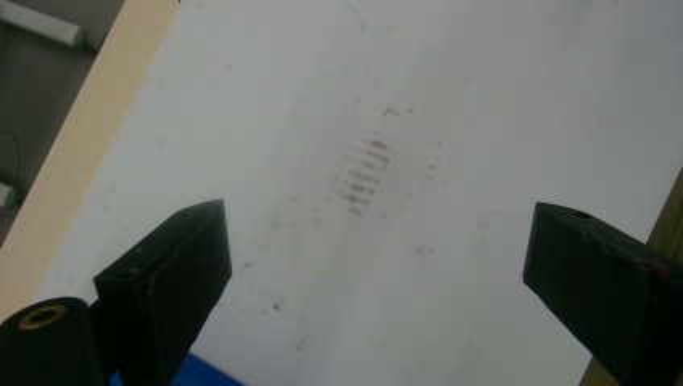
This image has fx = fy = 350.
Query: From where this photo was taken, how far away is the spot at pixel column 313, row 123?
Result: The camera is 33.7 centimetres from the spot at pixel column 313, row 123.
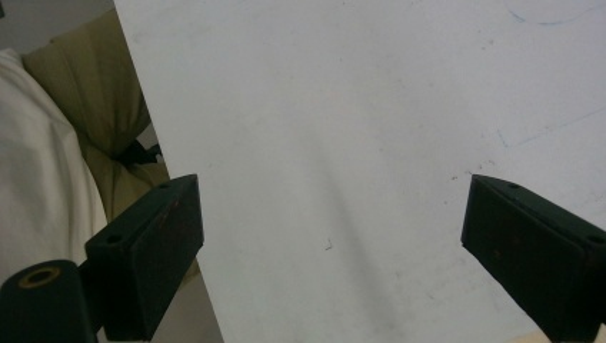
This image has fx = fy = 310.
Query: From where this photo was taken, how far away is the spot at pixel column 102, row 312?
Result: The camera is 6.4 centimetres from the spot at pixel column 102, row 312.
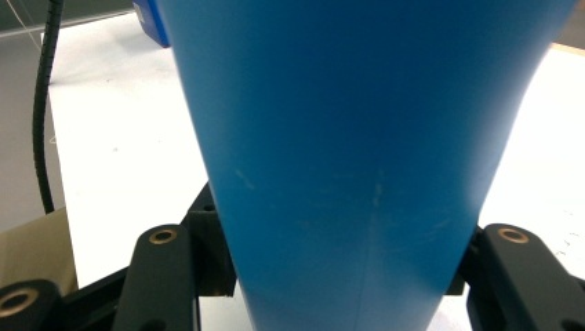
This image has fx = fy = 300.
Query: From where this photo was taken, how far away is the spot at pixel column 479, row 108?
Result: The camera is 4.0 centimetres from the spot at pixel column 479, row 108.
